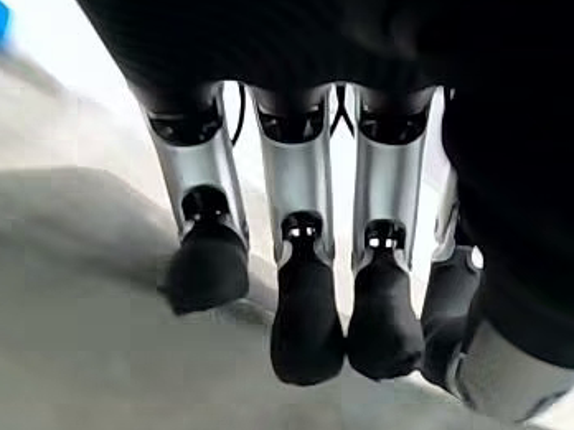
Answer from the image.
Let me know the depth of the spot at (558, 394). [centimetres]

9 cm

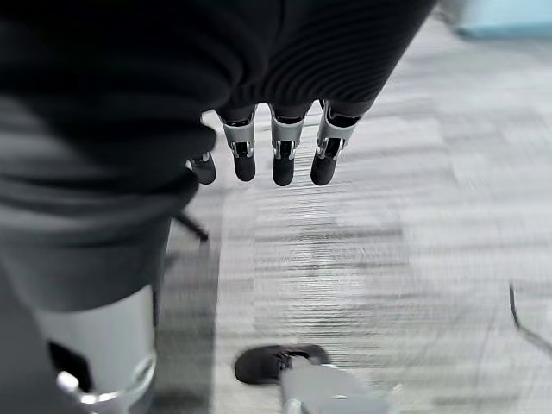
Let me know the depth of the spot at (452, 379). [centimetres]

48 cm

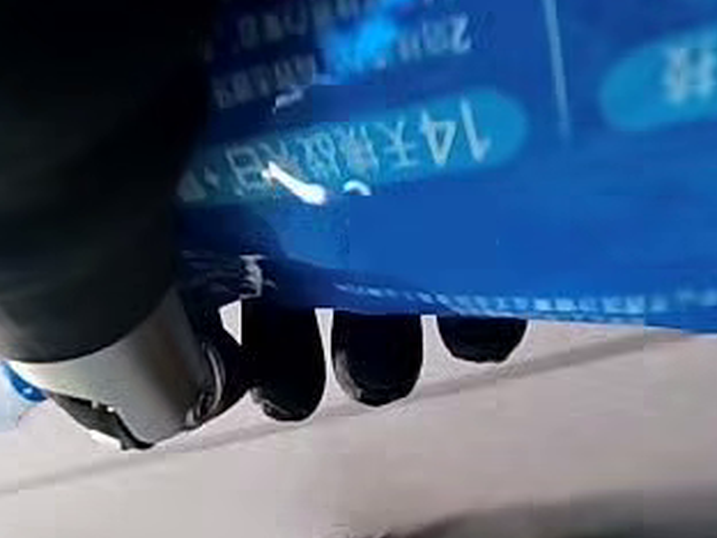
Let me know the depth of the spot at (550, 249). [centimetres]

9 cm

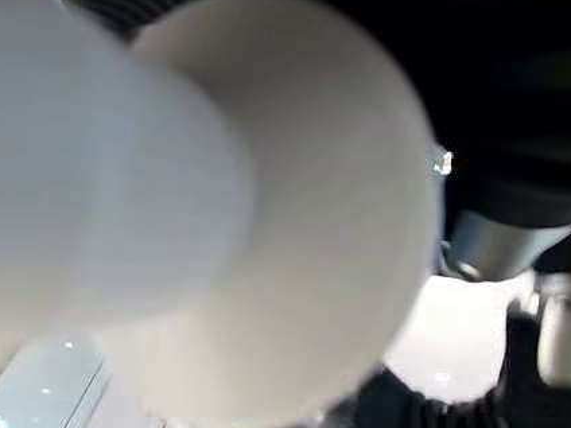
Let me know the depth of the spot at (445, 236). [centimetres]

14 cm

